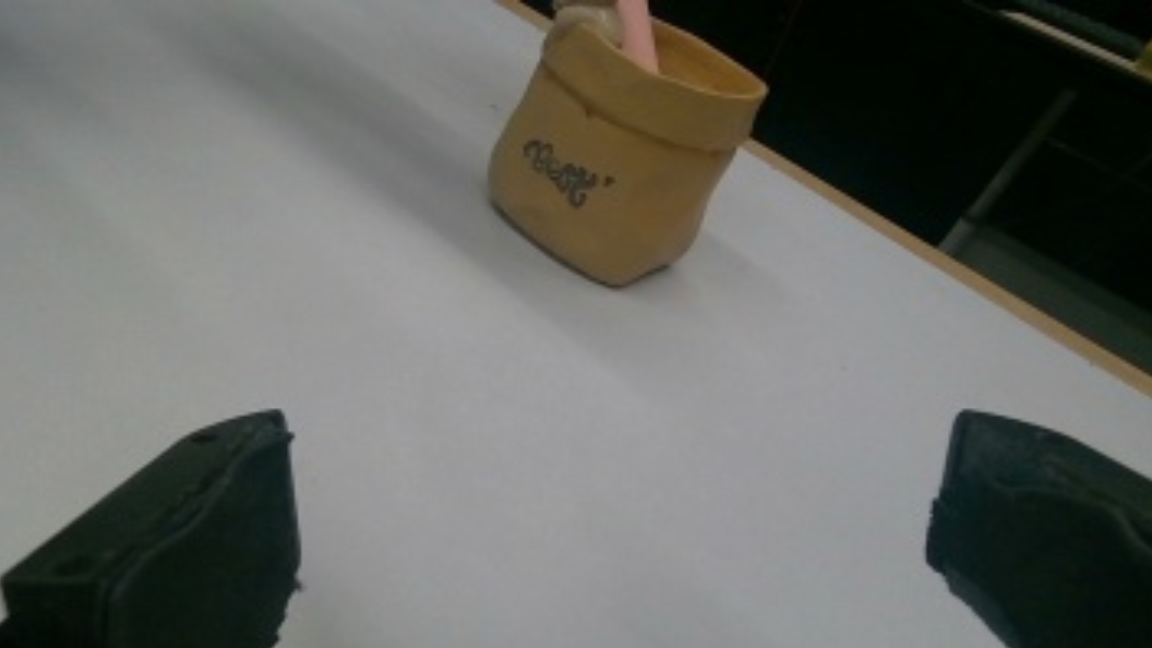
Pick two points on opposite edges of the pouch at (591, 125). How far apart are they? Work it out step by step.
Real span ≈ 7.4 cm
Opposite edges: (525, 90), (710, 189)
Span in pixels = sqrt((710 - 525)^2 + (189 - 90)^2) = 210 px
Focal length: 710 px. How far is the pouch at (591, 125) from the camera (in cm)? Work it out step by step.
Depth = focal length * real span / span in pixels = 710 * 7.4 / 210 = 25.0 cm
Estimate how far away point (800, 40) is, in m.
1.742
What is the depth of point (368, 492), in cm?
16.5
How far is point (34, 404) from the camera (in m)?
0.155
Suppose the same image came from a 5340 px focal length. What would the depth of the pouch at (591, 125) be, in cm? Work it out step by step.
Depth = focal length * real span / span in pixels = 5340 * 7.4 / 210 = 188.2 cm
